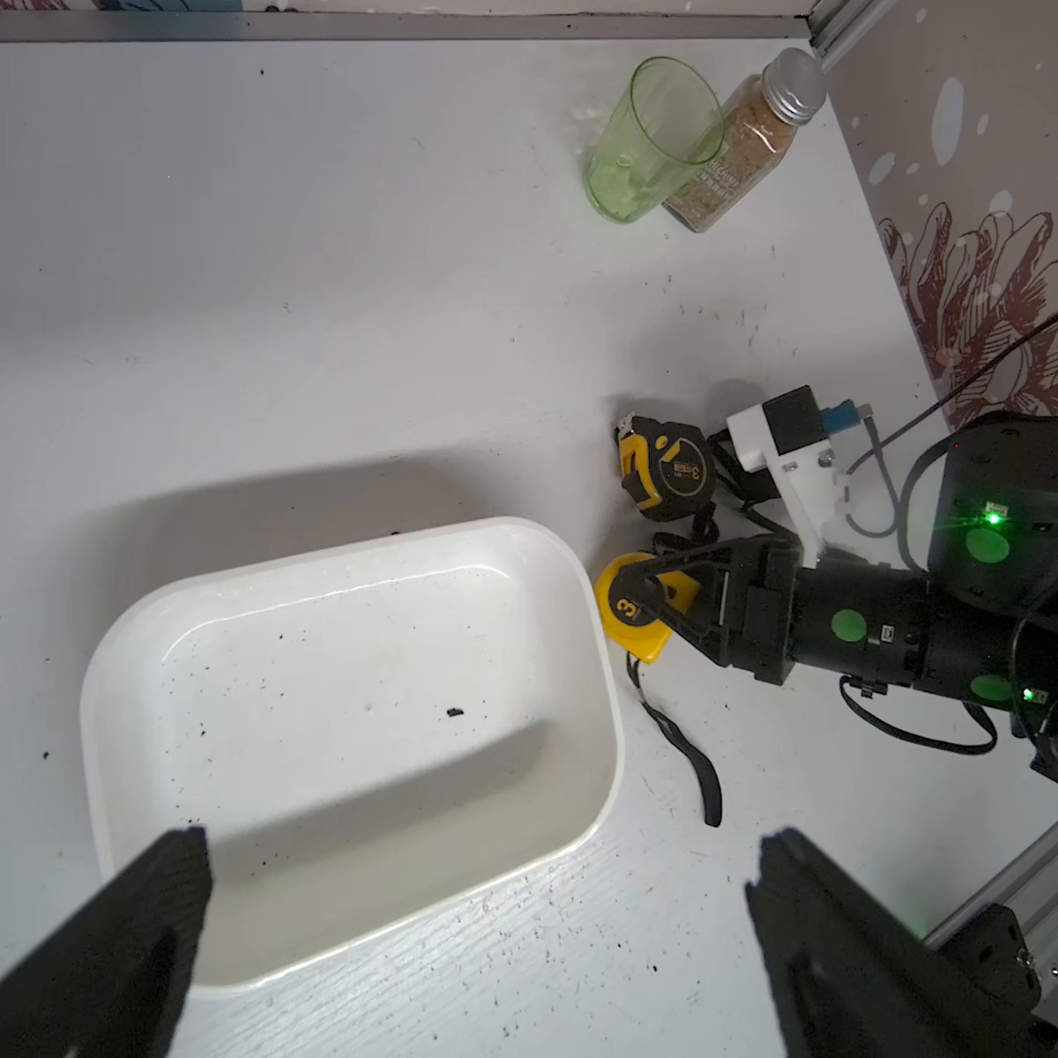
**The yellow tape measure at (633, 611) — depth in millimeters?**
That's 373 mm.

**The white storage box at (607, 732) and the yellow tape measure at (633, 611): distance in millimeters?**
Estimated: 78 mm.

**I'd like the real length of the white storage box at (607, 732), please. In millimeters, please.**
It measures roughly 246 mm.

